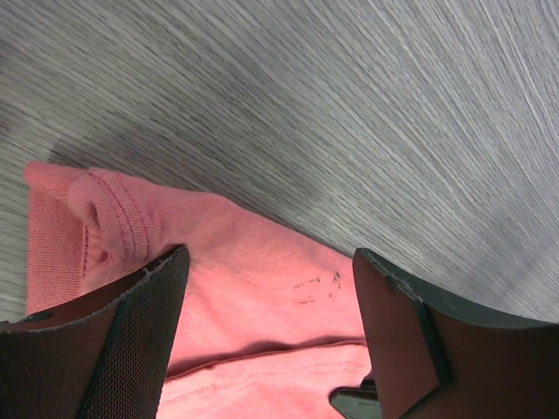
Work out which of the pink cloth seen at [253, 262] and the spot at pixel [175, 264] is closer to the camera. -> spot at pixel [175, 264]
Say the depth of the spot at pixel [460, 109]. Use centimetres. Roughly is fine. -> 18
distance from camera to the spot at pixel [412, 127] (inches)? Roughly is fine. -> 7
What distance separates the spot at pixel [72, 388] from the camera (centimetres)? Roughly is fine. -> 6
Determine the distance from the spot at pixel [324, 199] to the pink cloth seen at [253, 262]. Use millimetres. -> 47
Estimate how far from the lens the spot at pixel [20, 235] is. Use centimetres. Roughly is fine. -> 13
